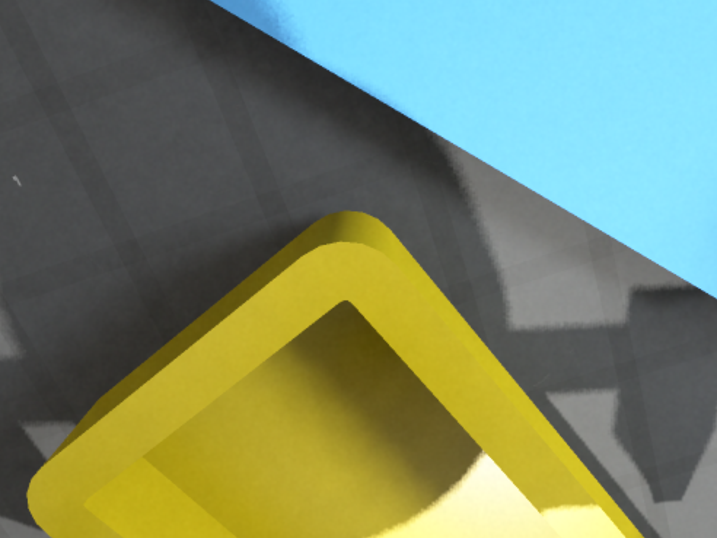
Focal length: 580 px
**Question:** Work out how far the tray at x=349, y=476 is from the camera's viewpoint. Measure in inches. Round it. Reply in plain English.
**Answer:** Seen from the camera, the tray at x=349, y=476 lies at a depth of 4 inches.

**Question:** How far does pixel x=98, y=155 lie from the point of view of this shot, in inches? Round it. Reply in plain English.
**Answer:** Judging by eye, pixel x=98, y=155 is 4 inches from the camera.

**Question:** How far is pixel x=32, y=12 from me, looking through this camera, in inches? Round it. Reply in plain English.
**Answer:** The estimated depth of pixel x=32, y=12 from the camera is 3 inches.

